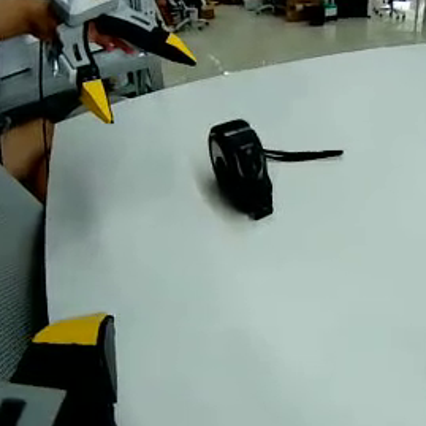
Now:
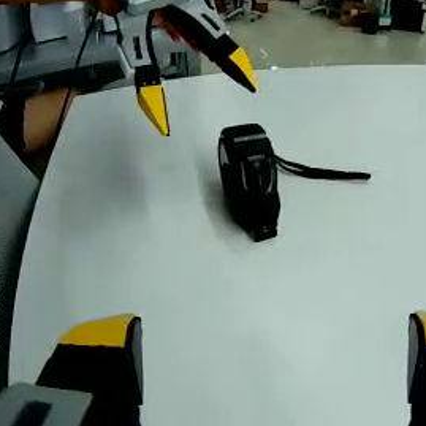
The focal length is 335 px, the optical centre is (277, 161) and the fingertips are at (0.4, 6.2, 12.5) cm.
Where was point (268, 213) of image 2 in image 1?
[263, 194]
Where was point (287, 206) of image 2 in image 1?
[277, 188]
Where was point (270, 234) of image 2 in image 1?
[268, 212]
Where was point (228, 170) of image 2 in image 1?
[223, 161]
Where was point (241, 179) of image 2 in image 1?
[236, 167]
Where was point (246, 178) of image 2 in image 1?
[241, 165]
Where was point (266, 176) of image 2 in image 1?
[258, 161]
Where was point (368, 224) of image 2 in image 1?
[349, 192]
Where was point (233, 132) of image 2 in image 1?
[222, 128]
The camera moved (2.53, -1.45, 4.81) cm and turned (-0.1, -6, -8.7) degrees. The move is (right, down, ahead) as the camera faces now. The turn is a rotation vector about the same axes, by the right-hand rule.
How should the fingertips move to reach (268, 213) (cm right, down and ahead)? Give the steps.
Same point in image 1: (263, 194)
Lens distortion: small
With the camera's turn undone = (263, 194) rotated by (0.1, 6, 8.7) degrees = (293, 194)
Disparity in x = 293 - 268 = 25 px
Pixels from centre = 293 - 277 = 16 px
Depth = (focal length * move right - pixels from centre * move ahead) / disparity = (335 * 2.53 - 16 * 4.81) / 25 = (847.55 - 76.96) / 25 = 770.59 / 25 = 30.8 cm
Right of the camera = (x - centre x) * depth / focal length = (268 - 277) * 30.8 / 335 = -0.8 cm
Down from the camera = (y - centre y) * depth / focal length = (213 - 161) * 30.8 / 335 = 4.8 cm
Offset = (right, down, depth) - fingertips = (-0.8, 4.8, 30.8) - (0.4, 6.2, 12.5) = (-1.2, -1.4, 18.3) cm
Would the fingertips close on that exact spot? no
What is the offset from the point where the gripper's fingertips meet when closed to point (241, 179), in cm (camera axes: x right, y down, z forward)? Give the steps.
Same point in image 1: (236, 167)
Lens distortion: small
With the camera's turn undone = (236, 167) rotated by (0.1, 6, 8.7) degrees = (271, 163)
Disparity in x = 271 - 241 = 30 px
Pixels from centre = 271 - 277 = -6 px
Depth = (focal length * move right - pixels from centre * move ahead) / disparity = (335 * 2.53 - (-6) * 4.81) / 30 = (847.55 - (-28.86)) / 30 = 876.41 / 30 = 29.2 cm
Right of the camera = (x - centre x) * depth / focal length = (241 - 277) * 29.2 / 335 = -3.1 cm
Down from the camera = (y - centre y) * depth / focal length = (179 - 161) * 29.2 / 335 = 1.6 cm
Offset = (right, down, depth) - fingertips = (-3.1, 1.6, 29.2) - (0.4, 6.2, 12.5) = (-3.5, -4.6, 16.7) cm
Would the fingertips close on that exact spot? no
